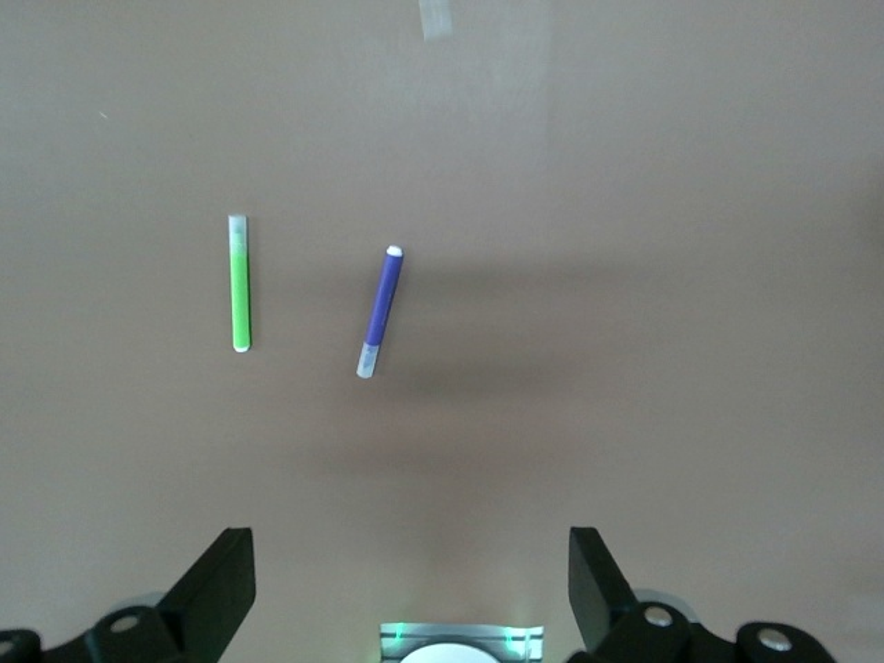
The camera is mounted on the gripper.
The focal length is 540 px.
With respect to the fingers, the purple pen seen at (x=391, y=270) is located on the left.
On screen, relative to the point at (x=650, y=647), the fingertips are higher.
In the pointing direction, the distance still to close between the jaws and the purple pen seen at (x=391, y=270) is 13 inches.
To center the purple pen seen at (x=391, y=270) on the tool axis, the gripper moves 2 inches left and 4 inches up.
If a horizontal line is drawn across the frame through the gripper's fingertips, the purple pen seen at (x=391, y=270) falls above it.
